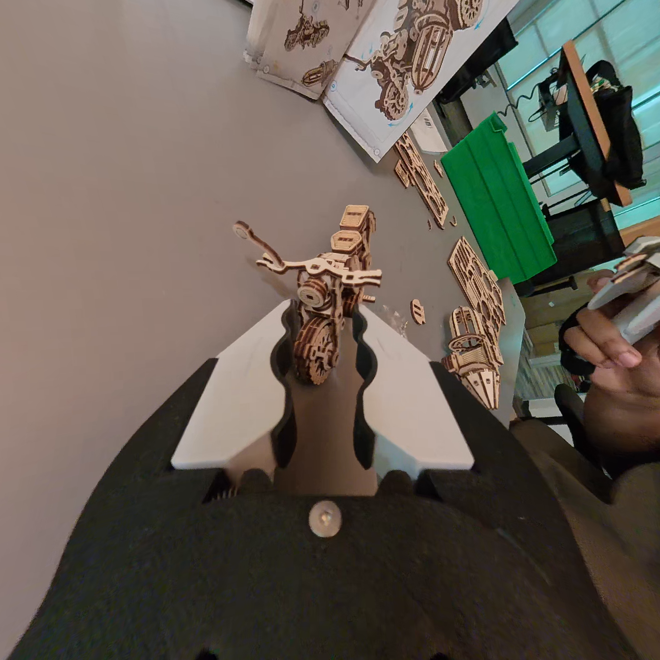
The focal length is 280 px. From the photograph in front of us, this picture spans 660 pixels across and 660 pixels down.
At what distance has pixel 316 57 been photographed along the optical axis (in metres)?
0.226

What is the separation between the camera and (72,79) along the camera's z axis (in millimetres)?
120

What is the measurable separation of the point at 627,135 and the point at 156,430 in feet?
6.233

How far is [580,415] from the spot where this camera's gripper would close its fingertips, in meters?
0.515

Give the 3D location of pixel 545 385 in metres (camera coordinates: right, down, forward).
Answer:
(2.922, 0.758, 3.757)

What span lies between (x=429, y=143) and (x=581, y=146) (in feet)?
4.541

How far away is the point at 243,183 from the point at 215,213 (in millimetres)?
34

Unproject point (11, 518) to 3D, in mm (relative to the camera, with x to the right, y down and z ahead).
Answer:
(-89, 52, 77)

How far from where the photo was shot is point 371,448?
7.3cm

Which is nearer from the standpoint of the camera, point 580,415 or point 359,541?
point 359,541

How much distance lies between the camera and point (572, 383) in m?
4.329

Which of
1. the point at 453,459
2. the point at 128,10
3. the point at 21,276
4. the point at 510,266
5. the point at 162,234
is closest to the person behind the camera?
the point at 453,459

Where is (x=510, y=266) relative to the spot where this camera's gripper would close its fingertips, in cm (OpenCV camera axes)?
(35.1, -10.9, 38.7)

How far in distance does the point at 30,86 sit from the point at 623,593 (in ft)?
1.528

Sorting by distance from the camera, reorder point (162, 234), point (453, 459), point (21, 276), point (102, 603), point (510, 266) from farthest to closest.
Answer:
point (510, 266) → point (162, 234) → point (21, 276) → point (453, 459) → point (102, 603)

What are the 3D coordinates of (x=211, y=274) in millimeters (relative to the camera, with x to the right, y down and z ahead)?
(-60, -28, 140)

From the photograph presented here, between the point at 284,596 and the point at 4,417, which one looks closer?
the point at 284,596

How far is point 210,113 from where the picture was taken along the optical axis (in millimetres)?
169

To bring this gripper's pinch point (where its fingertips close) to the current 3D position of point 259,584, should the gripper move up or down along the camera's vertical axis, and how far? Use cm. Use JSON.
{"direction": "down", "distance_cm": 5.4}

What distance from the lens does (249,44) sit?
20.0cm

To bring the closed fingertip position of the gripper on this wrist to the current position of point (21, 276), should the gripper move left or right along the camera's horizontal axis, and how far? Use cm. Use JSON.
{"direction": "left", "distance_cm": 10.3}

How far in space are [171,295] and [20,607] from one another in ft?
0.338

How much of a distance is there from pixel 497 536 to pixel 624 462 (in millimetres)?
430

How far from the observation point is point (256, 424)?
0.072m

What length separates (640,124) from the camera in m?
4.610

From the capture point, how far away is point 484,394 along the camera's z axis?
0.253 m
